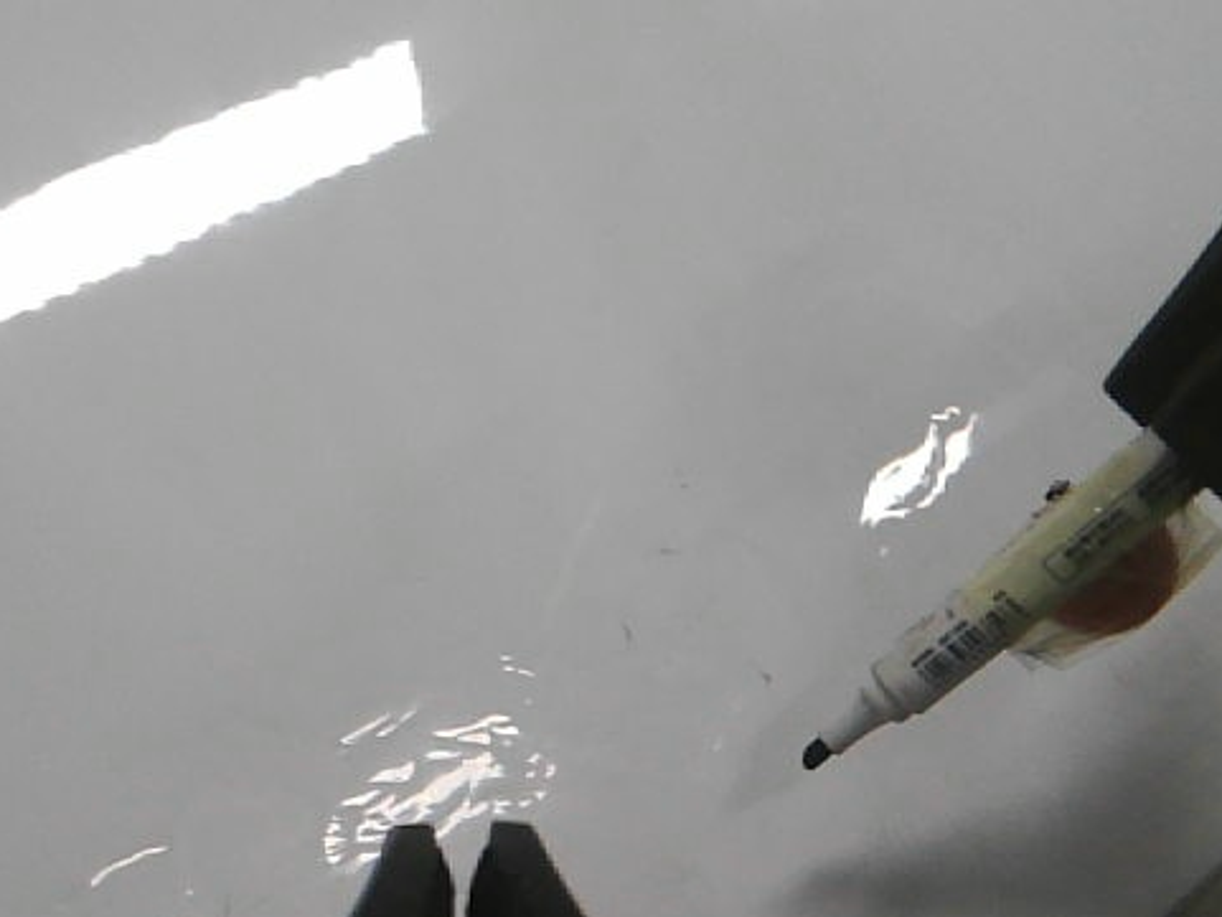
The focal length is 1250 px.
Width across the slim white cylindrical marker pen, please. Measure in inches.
0.5 in.
